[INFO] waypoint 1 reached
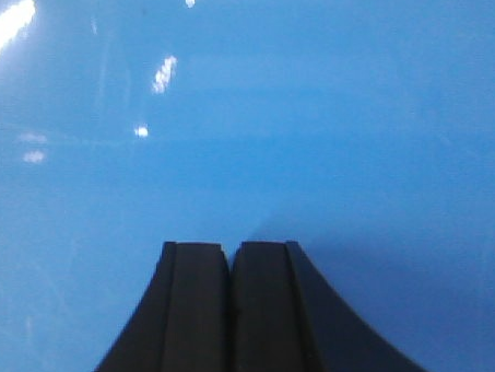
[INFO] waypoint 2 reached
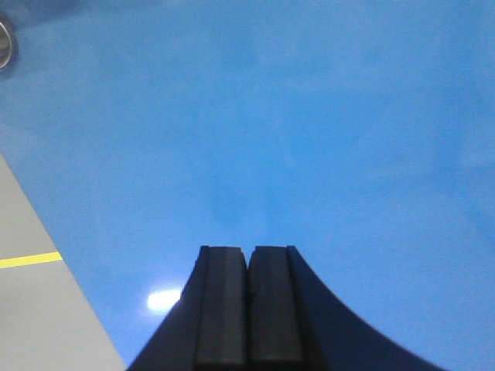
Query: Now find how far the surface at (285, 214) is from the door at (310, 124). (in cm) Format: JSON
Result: {"answer_cm": 10.3}
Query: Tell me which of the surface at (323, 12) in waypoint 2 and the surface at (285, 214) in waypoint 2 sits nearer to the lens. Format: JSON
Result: {"answer": "surface at (323, 12) in waypoint 2"}
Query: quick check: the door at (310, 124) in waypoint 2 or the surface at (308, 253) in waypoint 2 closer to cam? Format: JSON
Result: {"answer": "door at (310, 124) in waypoint 2"}
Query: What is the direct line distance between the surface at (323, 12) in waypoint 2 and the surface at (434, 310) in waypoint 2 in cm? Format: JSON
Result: {"answer_cm": 37.3}
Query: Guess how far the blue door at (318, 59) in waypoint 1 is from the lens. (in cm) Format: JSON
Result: {"answer_cm": 13.7}
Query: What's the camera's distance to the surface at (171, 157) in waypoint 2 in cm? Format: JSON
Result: {"answer_cm": 38.6}
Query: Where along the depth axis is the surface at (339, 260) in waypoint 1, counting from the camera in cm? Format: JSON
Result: {"answer_cm": 13.5}
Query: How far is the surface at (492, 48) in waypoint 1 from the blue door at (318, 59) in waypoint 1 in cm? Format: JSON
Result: {"answer_cm": 4.3}
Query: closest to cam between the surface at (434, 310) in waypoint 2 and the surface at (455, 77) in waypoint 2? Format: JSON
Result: {"answer": "surface at (455, 77) in waypoint 2"}
